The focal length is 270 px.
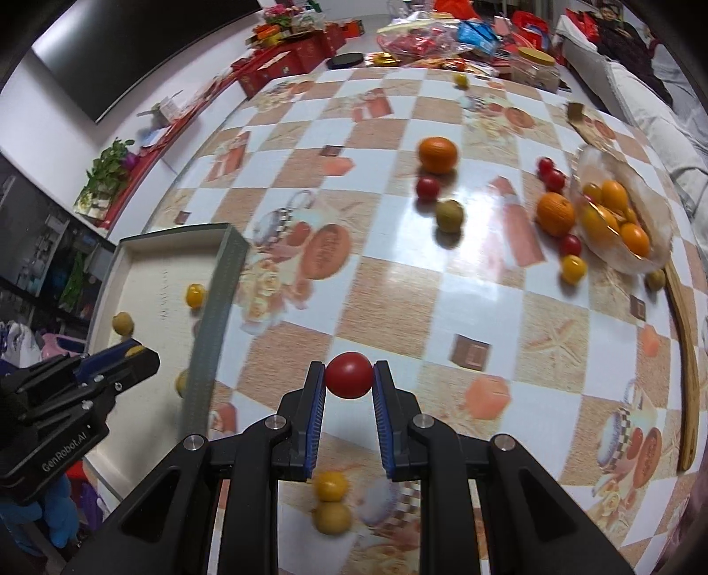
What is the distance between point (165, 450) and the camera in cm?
18.2

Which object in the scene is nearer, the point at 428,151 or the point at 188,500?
the point at 188,500

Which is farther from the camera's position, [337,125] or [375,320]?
[337,125]

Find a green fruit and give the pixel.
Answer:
(449, 215)

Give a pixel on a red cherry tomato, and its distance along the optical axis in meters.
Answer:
[350, 375], 0.112 meters

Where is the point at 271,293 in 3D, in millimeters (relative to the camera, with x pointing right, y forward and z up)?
(-62, 217, 7)

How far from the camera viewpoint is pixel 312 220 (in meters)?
0.24

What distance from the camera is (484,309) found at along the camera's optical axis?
0.17 metres

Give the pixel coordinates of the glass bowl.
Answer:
(655, 260)

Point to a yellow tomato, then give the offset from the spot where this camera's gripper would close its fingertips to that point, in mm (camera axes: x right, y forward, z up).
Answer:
[329, 486], offset (-12, 9, -76)

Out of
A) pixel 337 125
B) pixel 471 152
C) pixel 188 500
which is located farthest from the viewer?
pixel 337 125

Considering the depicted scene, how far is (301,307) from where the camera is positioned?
206mm

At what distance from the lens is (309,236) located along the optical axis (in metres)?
0.23

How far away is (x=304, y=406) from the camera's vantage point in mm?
89

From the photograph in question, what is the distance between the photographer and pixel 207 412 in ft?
0.62

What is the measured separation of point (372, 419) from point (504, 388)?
0.292 ft

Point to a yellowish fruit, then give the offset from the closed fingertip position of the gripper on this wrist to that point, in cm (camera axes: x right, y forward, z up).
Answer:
(331, 517), offset (-1.1, -0.4, -9.3)

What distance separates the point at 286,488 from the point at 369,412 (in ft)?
0.28

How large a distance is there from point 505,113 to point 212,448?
1.336 feet

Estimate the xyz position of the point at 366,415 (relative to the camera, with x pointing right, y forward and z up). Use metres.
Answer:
(0.012, 0.166, -0.074)

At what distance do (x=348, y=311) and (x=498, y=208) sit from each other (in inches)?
6.03

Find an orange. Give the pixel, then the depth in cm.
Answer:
(556, 212), 15.5 cm

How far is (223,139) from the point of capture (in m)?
0.34
